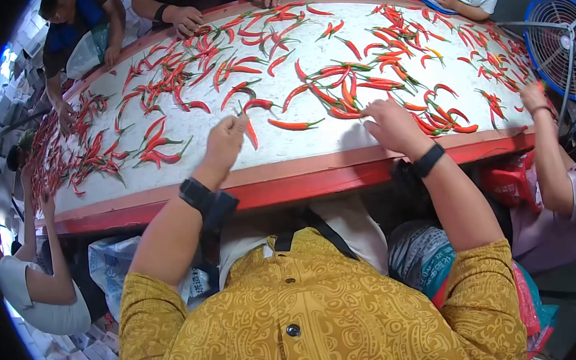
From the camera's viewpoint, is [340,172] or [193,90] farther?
[193,90]

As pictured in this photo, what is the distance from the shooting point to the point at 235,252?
471 millimetres

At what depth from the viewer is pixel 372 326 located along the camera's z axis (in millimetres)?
155

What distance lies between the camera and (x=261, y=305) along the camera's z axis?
0.195 meters

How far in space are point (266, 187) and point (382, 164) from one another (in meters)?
0.221

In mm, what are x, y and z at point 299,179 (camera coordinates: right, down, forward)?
(20, -1, 390)

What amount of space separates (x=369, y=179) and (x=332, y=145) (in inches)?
3.82

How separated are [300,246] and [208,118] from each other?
33.2cm

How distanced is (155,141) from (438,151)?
56.7 cm

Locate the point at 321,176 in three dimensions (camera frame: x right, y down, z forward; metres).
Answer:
(0.060, -0.007, 0.389)

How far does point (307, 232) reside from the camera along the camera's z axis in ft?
1.371

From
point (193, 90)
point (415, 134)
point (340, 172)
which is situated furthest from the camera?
point (193, 90)

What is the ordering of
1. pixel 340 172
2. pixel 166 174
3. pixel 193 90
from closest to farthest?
pixel 340 172 < pixel 166 174 < pixel 193 90

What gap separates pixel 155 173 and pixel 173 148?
2.74 inches

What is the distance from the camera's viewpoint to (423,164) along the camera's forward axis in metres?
0.276

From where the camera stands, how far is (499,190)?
1.372ft

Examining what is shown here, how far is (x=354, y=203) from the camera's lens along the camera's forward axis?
1.609ft

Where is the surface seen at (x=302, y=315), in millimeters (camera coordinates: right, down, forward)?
(10, 129, 179)

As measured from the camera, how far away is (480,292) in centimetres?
15.0

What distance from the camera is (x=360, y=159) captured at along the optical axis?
1.302ft

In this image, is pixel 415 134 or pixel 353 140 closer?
pixel 415 134

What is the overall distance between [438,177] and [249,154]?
1.095 ft

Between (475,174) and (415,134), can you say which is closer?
(415,134)
